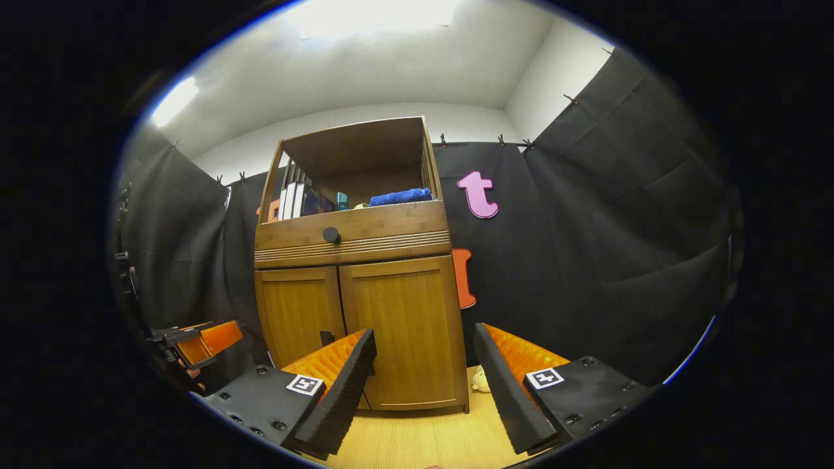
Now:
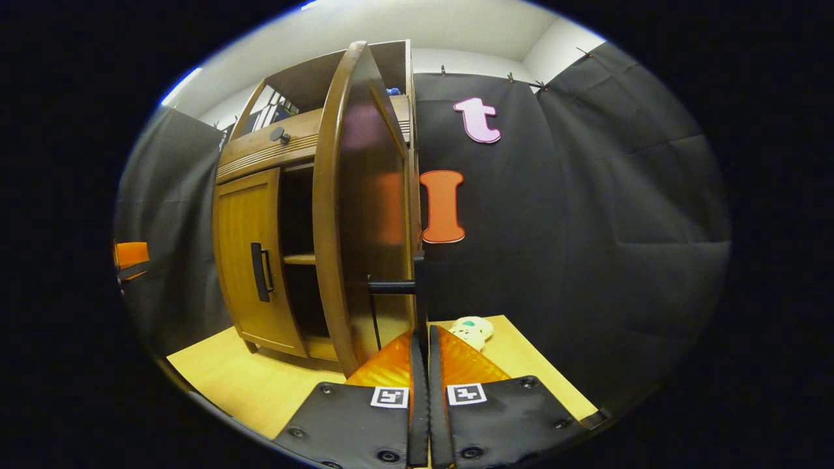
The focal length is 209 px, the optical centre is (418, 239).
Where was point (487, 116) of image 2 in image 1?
[486, 190]
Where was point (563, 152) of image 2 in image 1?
[551, 214]
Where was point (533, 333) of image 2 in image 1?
hidden
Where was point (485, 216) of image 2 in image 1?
[492, 282]
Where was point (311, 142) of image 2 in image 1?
[366, 246]
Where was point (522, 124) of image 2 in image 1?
[514, 191]
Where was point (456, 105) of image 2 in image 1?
[459, 182]
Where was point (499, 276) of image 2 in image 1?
[507, 327]
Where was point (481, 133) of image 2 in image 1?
[482, 208]
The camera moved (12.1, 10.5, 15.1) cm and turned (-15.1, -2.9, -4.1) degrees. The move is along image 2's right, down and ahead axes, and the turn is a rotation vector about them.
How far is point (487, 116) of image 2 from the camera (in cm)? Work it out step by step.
Same point in image 1: (486, 190)
Lens distortion: too large to triangulate
Estimated depth ≈ 73.4 cm
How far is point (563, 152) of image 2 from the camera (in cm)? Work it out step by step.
Same point in image 1: (551, 214)
Lens distortion: too large to triangulate
Estimated depth ≈ 67.7 cm
